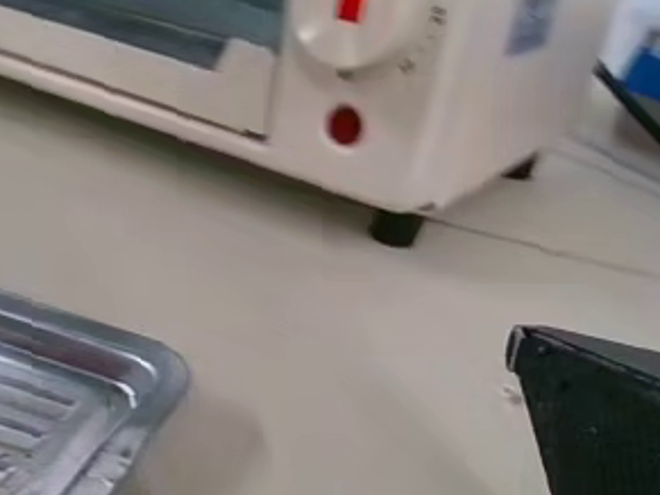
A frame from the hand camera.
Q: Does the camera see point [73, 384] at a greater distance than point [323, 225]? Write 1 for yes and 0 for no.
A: 0
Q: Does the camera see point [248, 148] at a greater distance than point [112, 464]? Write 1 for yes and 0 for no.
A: 1
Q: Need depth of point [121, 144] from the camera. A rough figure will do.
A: The distance from the camera to point [121, 144] is 0.39 m.
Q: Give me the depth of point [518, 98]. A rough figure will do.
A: Looking through the camera, point [518, 98] is about 0.35 m away.
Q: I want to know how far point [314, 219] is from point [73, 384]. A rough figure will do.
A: The distance separating point [314, 219] and point [73, 384] is roughly 0.16 m.
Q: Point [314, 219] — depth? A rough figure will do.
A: Point [314, 219] appears at a camera distance of 0.35 m.
